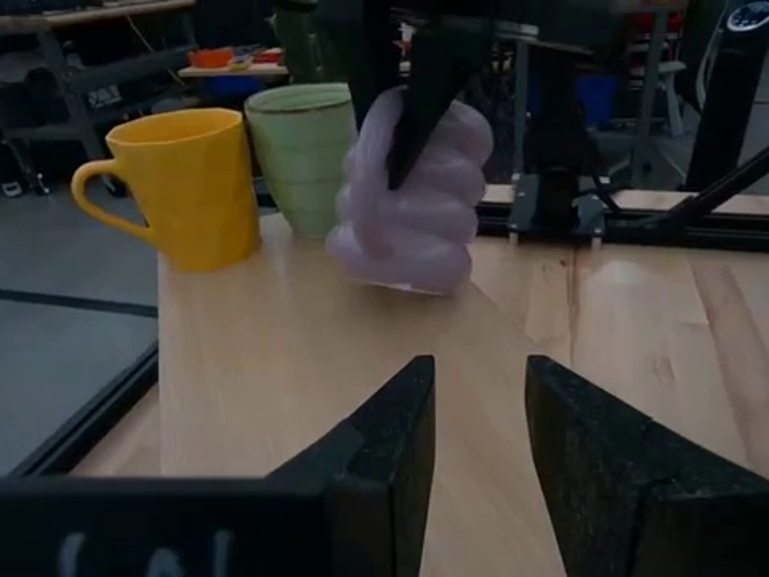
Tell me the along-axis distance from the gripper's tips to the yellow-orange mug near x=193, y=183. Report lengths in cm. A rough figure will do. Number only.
25
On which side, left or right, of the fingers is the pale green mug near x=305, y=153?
left
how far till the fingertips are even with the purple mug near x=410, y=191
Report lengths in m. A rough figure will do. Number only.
0.17
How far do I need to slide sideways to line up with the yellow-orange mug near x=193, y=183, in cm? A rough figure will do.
left: 17
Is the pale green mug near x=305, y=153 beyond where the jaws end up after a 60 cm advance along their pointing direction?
No
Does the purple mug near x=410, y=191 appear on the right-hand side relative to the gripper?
No
